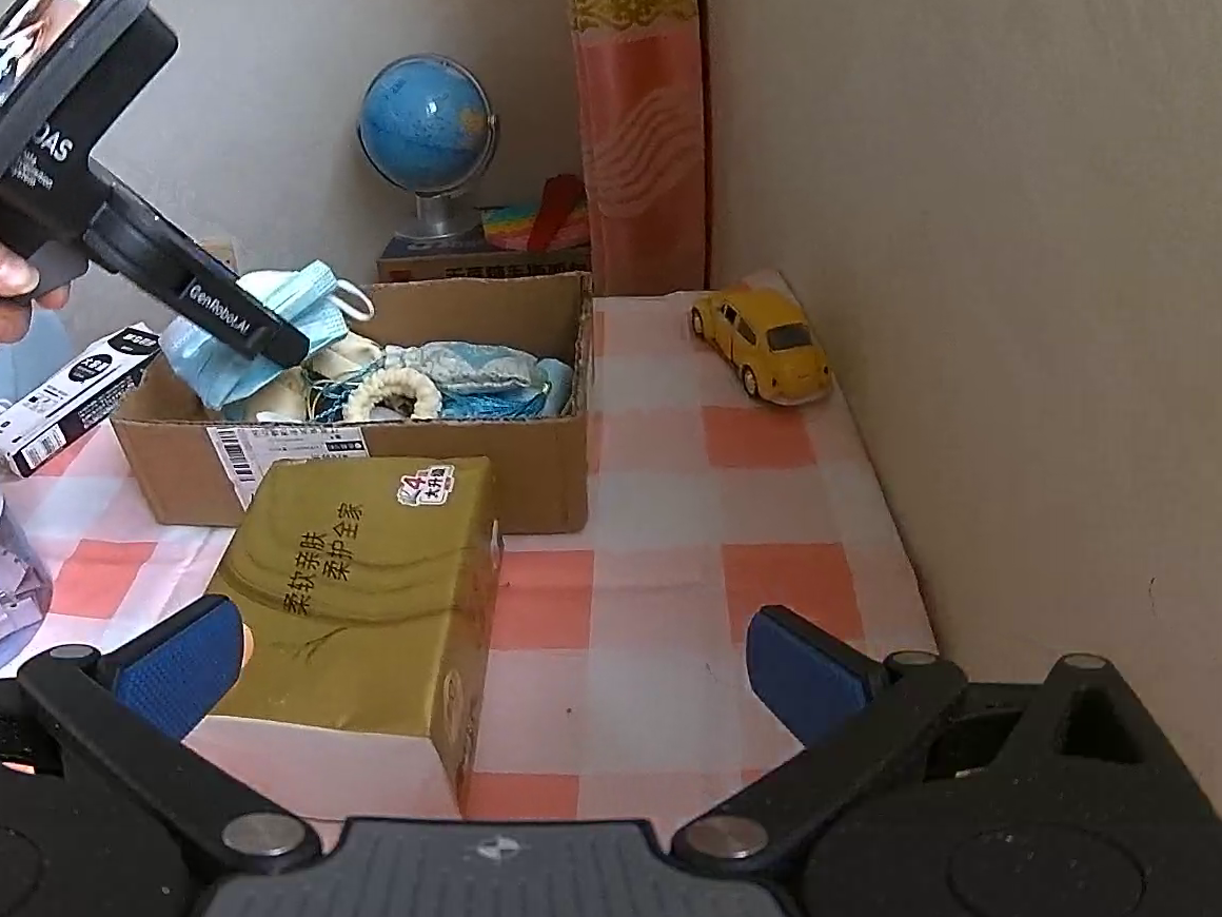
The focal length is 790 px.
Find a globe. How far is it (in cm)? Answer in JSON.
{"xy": [428, 118], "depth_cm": 106.0}
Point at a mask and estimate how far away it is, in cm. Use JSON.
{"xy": [304, 294], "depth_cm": 34.6}
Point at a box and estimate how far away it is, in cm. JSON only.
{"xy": [199, 466], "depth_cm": 35.4}
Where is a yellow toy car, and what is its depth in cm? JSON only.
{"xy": [755, 328], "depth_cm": 41.8}
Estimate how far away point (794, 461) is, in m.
0.375
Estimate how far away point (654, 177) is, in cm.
87.0
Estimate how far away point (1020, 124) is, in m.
0.196
